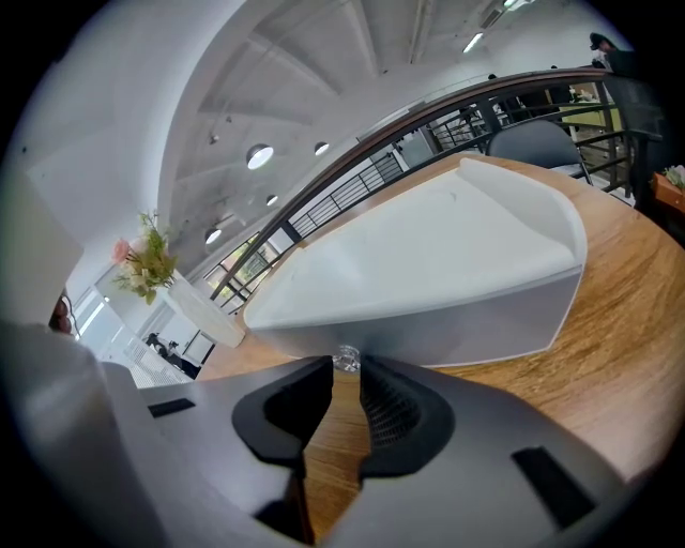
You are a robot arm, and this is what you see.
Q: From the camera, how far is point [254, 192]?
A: 183 in
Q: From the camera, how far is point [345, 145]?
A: 200 in
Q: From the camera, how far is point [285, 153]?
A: 166 in
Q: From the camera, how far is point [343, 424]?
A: 4 in
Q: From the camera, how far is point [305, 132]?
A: 157 in
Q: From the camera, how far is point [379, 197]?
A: 23 in
